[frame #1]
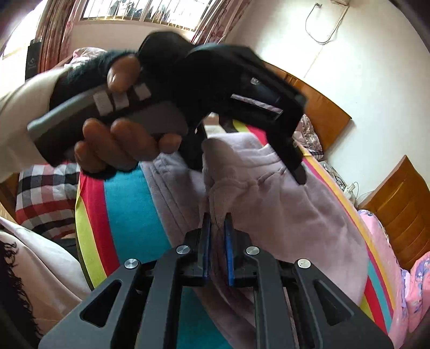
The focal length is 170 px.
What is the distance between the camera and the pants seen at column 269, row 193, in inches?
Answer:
6.4
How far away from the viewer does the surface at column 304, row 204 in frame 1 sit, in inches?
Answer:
6.9
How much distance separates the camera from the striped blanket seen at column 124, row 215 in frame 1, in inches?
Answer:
5.9
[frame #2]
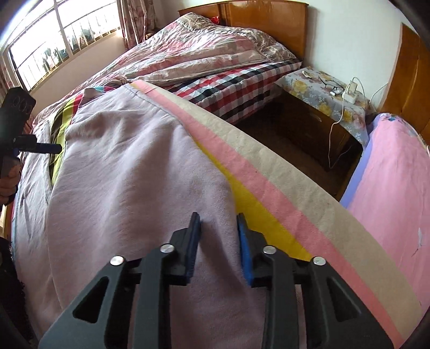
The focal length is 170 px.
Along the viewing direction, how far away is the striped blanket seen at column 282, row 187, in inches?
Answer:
5.9
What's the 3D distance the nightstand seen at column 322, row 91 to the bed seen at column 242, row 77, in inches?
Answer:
16.5
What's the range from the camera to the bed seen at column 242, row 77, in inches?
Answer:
27.0
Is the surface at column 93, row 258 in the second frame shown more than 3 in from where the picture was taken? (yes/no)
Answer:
yes
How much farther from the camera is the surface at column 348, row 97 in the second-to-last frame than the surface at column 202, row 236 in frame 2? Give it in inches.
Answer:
36.1
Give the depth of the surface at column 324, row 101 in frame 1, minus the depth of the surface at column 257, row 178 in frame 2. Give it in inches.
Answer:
41.3
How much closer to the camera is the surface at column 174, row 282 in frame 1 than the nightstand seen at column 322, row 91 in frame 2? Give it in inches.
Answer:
22.4
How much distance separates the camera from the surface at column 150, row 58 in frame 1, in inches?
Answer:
3.3
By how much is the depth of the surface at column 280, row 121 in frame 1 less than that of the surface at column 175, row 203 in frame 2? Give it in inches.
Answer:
1.4
